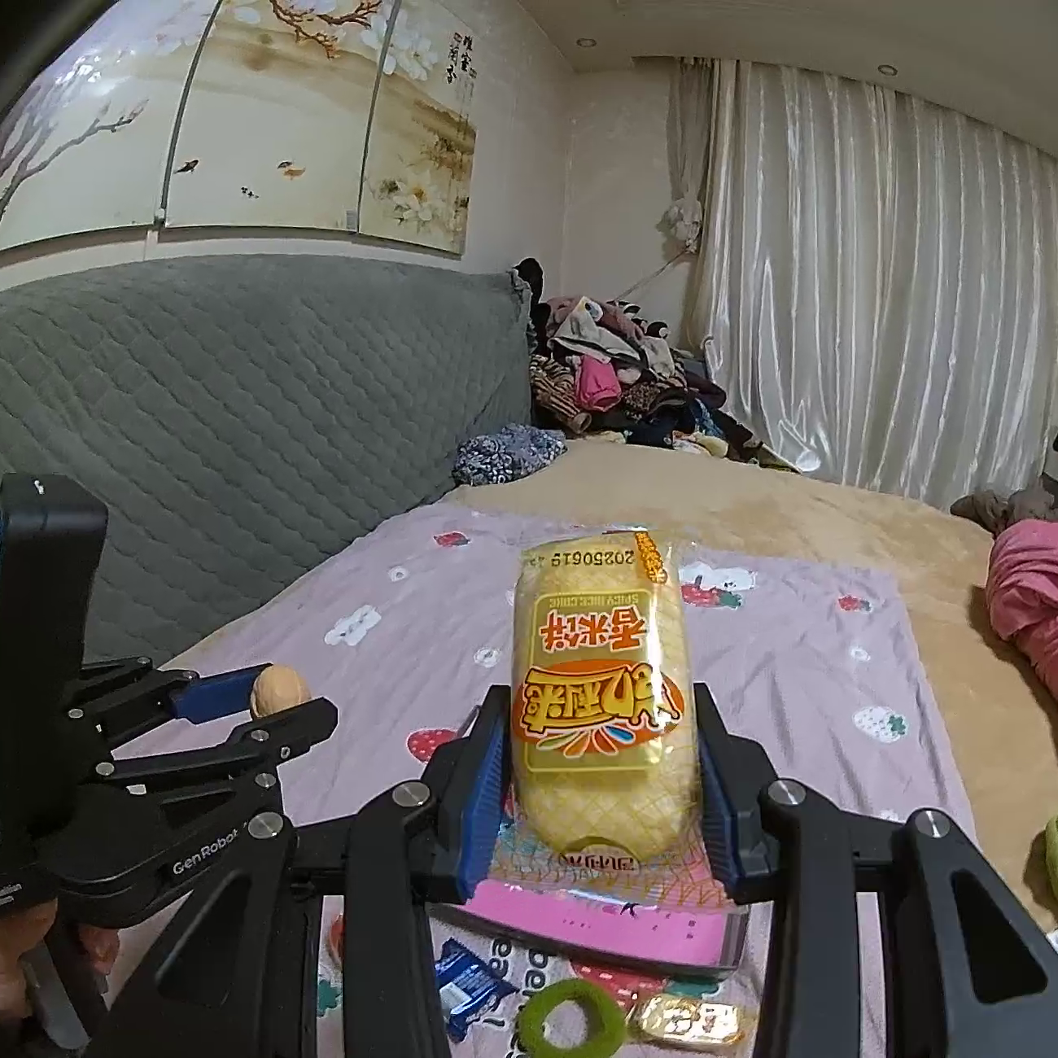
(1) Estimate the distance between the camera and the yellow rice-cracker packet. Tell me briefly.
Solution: About 3.7in.
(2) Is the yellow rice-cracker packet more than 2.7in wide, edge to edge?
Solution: No
